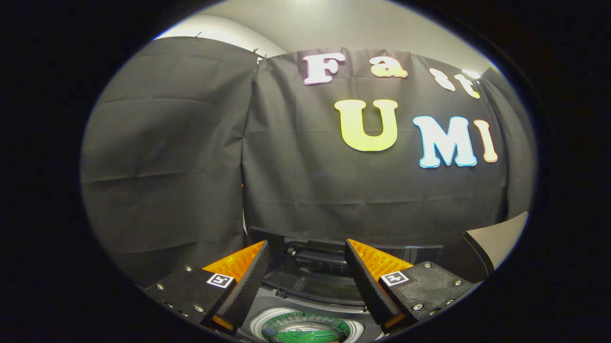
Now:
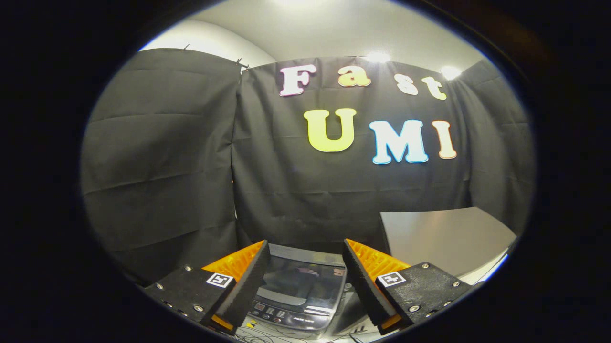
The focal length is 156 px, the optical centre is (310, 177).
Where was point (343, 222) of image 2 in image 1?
[379, 240]
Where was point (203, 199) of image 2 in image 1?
[203, 205]
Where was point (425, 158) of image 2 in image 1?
[474, 161]
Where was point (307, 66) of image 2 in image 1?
[334, 55]
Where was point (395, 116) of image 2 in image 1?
[439, 111]
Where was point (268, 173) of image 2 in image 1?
[289, 175]
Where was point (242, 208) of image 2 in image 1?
[253, 219]
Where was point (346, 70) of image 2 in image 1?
[378, 60]
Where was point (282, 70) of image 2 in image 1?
[306, 58]
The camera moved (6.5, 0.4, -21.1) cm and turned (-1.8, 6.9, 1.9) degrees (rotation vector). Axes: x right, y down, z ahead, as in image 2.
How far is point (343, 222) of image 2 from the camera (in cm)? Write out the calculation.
In image 1: (379, 240)
Lens distortion: too large to triangulate
Depth by eye: about 91.7 cm
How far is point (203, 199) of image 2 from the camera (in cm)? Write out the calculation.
In image 1: (203, 205)
Lens distortion: too large to triangulate
Depth by eye: about 71.6 cm
